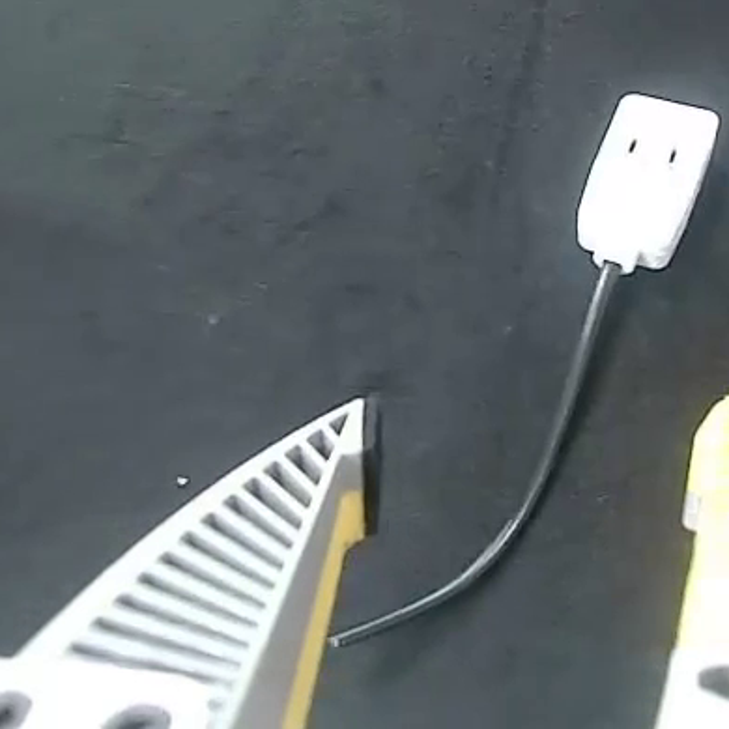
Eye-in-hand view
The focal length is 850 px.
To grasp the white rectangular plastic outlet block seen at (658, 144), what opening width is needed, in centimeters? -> roughly 3.0 cm
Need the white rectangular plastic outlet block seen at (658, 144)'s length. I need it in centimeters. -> roughly 5.0 cm
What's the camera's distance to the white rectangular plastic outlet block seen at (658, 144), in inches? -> roughly 9.5 in
